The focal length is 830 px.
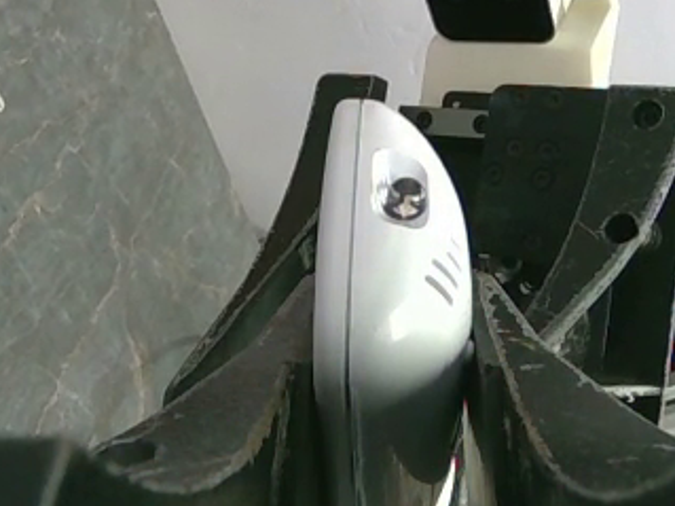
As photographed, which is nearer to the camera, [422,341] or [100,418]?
[422,341]

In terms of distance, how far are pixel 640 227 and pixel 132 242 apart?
1.335 ft

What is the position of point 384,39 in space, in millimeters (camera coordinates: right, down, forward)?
(42, -194, 739)

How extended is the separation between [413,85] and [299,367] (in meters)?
0.672

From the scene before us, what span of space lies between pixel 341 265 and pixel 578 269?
10.5cm

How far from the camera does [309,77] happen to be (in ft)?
2.490

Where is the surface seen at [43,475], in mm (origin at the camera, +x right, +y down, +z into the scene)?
(-12, 9, 35)

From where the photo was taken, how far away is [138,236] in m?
0.555

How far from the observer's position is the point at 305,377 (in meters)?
0.102

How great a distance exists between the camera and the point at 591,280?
0.185 metres

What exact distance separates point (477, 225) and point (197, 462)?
0.563ft

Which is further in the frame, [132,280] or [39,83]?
[132,280]

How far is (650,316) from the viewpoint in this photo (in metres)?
0.206

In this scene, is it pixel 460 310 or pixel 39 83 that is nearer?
pixel 460 310

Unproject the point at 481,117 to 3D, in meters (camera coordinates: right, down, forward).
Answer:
(0.044, -0.041, 0.247)

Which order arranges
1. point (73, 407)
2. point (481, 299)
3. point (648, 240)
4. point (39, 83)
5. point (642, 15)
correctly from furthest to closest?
point (642, 15) → point (39, 83) → point (73, 407) → point (648, 240) → point (481, 299)

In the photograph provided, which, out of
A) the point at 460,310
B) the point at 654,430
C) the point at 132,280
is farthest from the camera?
the point at 132,280

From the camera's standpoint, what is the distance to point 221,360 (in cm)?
19.7

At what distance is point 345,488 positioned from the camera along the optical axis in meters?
0.104

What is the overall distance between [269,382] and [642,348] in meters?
0.138

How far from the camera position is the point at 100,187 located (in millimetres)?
527

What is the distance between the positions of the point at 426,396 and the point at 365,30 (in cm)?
67.2

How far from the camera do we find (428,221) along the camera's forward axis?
0.337 feet
